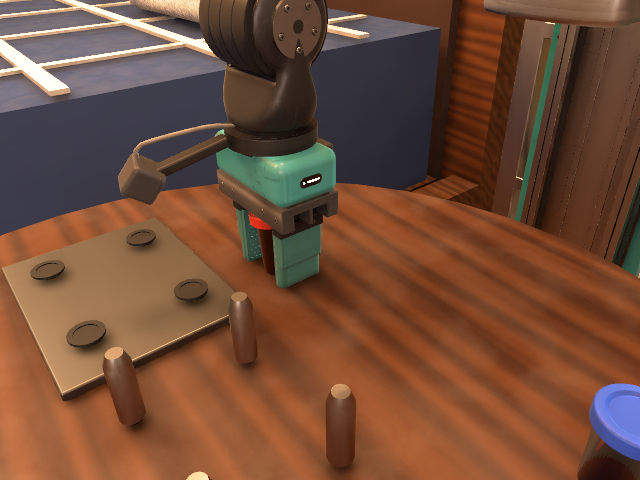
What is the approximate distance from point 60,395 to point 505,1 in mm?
588

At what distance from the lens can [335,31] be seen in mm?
1205

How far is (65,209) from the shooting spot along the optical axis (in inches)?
34.92

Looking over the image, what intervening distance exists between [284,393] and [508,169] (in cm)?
75.2

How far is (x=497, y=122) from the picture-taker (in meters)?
1.376

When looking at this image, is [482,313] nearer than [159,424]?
No

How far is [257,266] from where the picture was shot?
0.459 meters

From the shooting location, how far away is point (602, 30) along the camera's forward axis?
0.750 meters

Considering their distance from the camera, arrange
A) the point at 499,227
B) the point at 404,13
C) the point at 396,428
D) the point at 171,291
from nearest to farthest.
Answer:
the point at 396,428 → the point at 171,291 → the point at 499,227 → the point at 404,13

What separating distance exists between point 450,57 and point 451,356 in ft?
3.802

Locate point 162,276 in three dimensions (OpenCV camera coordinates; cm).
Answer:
(-13.0, 3.0, 43.5)

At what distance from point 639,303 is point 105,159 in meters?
0.801

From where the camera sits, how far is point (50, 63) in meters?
0.981

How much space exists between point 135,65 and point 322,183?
0.768 m

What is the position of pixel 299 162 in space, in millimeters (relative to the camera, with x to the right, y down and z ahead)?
(-14, -54, 366)

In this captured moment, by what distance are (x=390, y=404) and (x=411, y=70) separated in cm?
107.9

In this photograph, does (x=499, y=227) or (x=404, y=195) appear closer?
(x=499, y=227)

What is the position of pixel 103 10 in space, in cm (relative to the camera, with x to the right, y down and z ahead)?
(-61.9, -65.6, 151.2)

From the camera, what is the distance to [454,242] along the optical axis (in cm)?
48.7

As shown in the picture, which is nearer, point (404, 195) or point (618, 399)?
point (618, 399)

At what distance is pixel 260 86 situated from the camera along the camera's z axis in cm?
35.5

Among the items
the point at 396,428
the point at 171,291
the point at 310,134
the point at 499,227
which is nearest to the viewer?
the point at 396,428

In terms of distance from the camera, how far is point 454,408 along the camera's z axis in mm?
325
